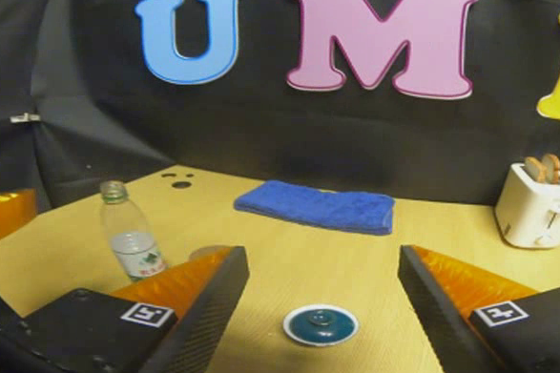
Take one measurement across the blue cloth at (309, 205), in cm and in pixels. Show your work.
Actual size ~ 35.8 cm
Edge pixels: (239, 196), (391, 216)
Size in pixels = sqrt((391 - 239)**2 + (216 - 196)**2) = 153 px
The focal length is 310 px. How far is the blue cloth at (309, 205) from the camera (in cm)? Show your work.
Depth = focal length * actual size / size in pixels = 310 * 35.8 / 153 = 72.5 cm
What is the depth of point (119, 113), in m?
0.821
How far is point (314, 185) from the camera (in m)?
0.765
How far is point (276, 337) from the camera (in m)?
0.340
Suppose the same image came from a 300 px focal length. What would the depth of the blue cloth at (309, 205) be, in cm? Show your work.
Depth = focal length * actual size / size in pixels = 300 * 35.8 / 153 = 70.2 cm
